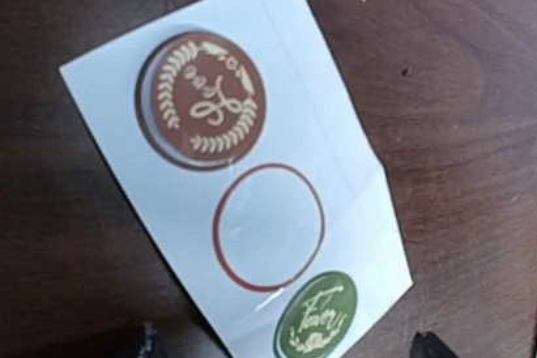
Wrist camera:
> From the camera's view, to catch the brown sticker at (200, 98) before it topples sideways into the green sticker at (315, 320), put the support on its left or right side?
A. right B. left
A. right
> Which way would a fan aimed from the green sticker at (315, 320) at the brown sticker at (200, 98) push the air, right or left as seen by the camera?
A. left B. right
A. left
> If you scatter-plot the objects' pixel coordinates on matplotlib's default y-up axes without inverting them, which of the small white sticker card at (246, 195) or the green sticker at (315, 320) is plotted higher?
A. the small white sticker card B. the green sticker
B. the green sticker
